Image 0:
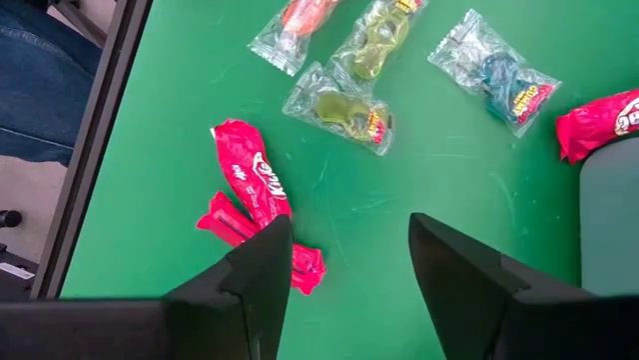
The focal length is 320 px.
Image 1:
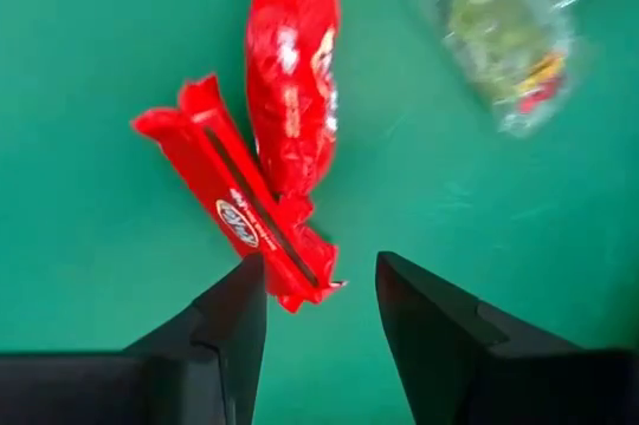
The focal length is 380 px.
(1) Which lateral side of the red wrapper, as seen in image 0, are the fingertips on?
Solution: left
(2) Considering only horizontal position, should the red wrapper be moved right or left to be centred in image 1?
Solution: right
